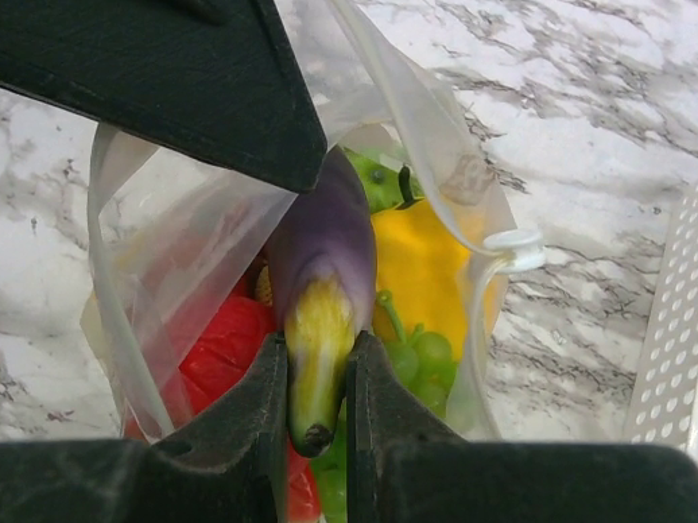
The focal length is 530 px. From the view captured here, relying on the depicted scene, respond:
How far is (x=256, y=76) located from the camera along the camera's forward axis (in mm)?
100

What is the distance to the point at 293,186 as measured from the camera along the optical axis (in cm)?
11.1

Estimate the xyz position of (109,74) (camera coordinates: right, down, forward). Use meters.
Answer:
(-0.038, -0.030, 0.085)

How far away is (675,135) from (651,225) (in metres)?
0.10

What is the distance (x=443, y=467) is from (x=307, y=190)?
8.8cm

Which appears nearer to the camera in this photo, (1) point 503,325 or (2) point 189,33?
(2) point 189,33

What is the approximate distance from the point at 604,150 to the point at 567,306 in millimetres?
153

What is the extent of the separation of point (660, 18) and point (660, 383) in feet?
1.32

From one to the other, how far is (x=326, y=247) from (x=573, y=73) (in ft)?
1.35

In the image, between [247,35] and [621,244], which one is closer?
[247,35]

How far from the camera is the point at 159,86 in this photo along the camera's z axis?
0.294ft

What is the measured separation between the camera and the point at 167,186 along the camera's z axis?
0.38 m

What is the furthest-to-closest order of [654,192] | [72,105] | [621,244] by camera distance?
[654,192], [621,244], [72,105]

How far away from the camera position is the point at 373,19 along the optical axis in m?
0.48

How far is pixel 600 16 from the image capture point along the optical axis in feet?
1.68

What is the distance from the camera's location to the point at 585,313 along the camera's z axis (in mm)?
361

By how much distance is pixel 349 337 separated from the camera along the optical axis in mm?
133

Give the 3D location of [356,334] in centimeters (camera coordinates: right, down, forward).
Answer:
(0.2, 1.9, 13.7)

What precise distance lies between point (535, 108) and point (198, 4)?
1.350 ft

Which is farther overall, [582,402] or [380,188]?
[582,402]

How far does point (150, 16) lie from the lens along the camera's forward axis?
0.285 feet

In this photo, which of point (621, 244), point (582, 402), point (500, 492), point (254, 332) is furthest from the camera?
point (621, 244)

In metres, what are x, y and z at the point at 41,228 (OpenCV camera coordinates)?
(-0.209, -0.022, 0.358)
